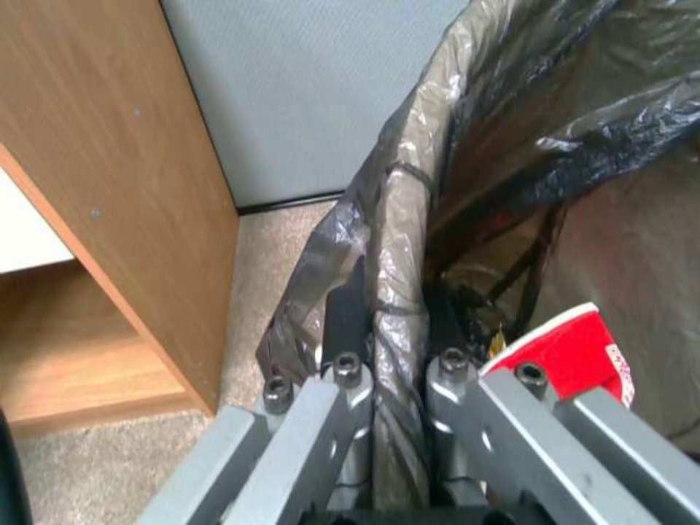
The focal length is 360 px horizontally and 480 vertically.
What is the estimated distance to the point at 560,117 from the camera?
170 millimetres

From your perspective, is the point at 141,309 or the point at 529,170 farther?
the point at 141,309

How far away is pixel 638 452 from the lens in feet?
0.232

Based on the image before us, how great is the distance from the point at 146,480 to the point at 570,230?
561 mm

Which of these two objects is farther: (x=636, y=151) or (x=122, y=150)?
(x=122, y=150)

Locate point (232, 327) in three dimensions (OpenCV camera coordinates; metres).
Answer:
(-0.192, 0.077, 0.588)

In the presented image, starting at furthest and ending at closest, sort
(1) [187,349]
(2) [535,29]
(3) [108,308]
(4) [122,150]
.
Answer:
(3) [108,308] > (1) [187,349] > (4) [122,150] > (2) [535,29]

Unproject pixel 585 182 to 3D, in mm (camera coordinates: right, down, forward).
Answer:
(119, -31, 182)

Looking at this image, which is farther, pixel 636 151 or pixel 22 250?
pixel 22 250

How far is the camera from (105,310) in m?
0.558

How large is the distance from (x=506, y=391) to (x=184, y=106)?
54.3 cm

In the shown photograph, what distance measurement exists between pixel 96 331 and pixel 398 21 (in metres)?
0.558

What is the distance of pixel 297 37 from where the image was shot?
502 mm

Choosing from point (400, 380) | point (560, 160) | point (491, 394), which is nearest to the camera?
point (491, 394)

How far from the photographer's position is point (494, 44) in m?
0.134

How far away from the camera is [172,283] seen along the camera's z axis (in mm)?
448

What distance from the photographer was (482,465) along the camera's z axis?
0.090 meters

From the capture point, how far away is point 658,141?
0.160 metres

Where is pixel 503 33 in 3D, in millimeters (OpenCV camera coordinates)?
(58, -65, 135)

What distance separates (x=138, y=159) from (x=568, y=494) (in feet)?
1.480

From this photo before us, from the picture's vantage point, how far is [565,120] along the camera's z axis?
17.0cm

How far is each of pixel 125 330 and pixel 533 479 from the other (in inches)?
23.51

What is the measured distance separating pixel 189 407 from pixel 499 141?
518 mm
